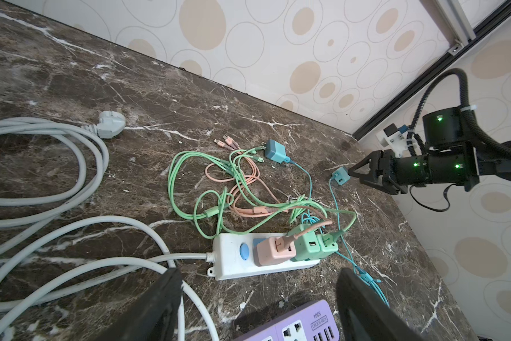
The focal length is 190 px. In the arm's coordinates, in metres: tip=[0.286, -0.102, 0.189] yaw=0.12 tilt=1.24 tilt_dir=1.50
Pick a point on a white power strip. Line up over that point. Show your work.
White power strip: pixel (231, 266)
Going straight down, the gripper lands at: (176, 321)
Gap right in the image ~ 0.050 m
Gap up in the image ~ 0.052 m
Image right, in the arm's axes = (cos(yaw), sin(yaw)) = (cos(0.12), sin(0.12)) = (0.993, 0.120)
Image up, in the arm's axes = (-sin(yaw), cos(yaw)) = (-0.120, 0.993)
Move = gap right * image right + gap up * image up = 0.050 * (0.993, 0.120) + 0.052 * (-0.120, 0.993) = (0.043, 0.058) m
Goal = tip + move = (0.286, -0.102) + (0.043, 0.058) = (0.329, -0.044) m
Length of the move = sqrt(0.043**2 + 0.058**2) = 0.072 m
Lined up before moving (within 0.02 m)? 0.072 >= 0.02, so no
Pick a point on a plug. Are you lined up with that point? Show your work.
Plug: pixel (112, 123)
Going straight down, the gripper lands at: (176, 321)
Gap right in the image ~ -0.150 m
Gap up in the image ~ 0.206 m
Image right, in the arm's axes = (cos(yaw), sin(yaw)) = (cos(0.12), sin(0.12)) = (0.993, 0.120)
Image up, in the arm's axes = (-sin(yaw), cos(yaw)) = (-0.120, 0.993)
Move = gap right * image right + gap up * image up = -0.150 * (0.993, 0.120) + 0.206 * (-0.120, 0.993) = (-0.174, 0.187) m
Goal = tip + move = (0.286, -0.102) + (-0.174, 0.187) = (0.112, 0.085) m
Length of the move = sqrt((-0.174)**2 + 0.187**2) = 0.255 m
Lined up (within 0.02 m)? 0.255 >= 0.02, so no
